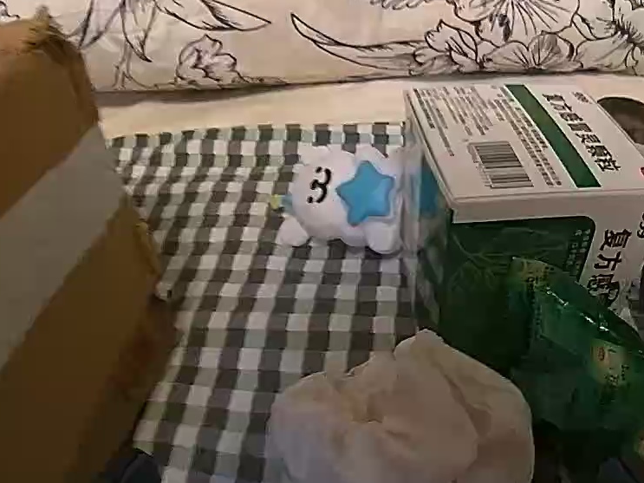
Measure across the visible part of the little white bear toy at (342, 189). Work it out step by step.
True size ≈ 4.4 cm
Edge pixels: (339, 239), (346, 150)
Size in the image = √((346 - 339)² + (239 - 150)²) = 89 px
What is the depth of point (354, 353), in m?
0.225
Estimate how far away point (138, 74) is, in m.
0.367
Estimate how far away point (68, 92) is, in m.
0.135
